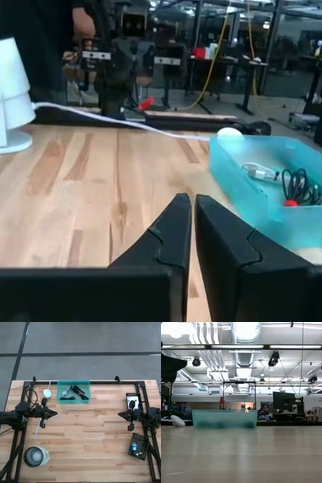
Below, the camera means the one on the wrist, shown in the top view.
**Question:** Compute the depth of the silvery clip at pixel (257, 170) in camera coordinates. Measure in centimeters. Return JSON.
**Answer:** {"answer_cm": 53.2}

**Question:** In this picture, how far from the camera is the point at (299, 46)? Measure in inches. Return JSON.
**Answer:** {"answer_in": 176.9}

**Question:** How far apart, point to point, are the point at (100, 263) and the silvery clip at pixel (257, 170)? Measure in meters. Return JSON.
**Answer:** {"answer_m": 0.337}

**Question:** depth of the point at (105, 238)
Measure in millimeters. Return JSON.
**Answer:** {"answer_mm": 354}

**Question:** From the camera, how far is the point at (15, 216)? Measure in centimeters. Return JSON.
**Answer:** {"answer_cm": 37.7}

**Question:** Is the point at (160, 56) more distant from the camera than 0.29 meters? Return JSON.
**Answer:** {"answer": true}

